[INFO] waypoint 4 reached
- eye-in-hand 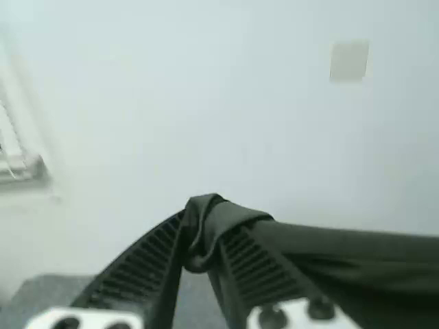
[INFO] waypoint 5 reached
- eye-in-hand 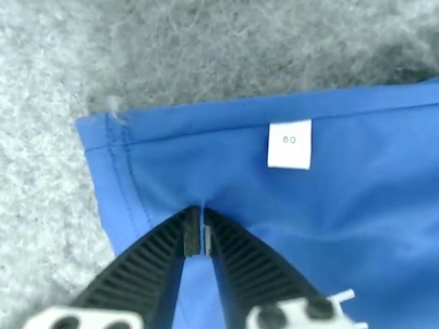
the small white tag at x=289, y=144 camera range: 0.109 m
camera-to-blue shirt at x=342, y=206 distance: 0.118 m
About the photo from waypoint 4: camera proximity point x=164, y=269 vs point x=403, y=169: point x=164, y=269
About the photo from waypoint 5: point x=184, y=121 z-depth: 0.108 m
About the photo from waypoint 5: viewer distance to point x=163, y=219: 0.122 m
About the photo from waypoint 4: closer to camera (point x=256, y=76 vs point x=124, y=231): point x=256, y=76
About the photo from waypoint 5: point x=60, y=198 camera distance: 0.133 m
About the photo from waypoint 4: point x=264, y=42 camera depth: 0.502 m
